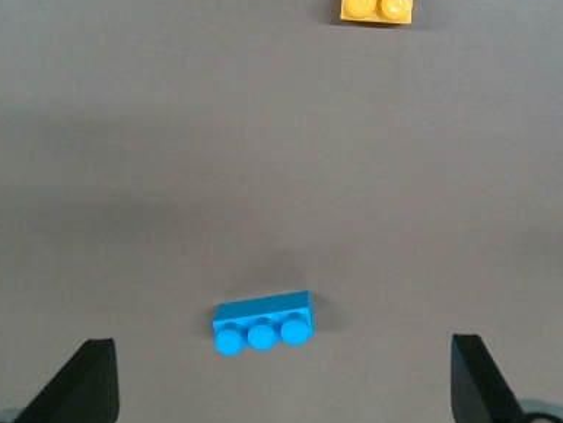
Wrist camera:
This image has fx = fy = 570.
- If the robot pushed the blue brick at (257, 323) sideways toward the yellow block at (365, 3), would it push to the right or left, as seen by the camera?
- Right.
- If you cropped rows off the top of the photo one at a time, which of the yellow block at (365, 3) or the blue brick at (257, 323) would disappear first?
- The yellow block.
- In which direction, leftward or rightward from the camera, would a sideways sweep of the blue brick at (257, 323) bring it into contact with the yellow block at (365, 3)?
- Rightward.
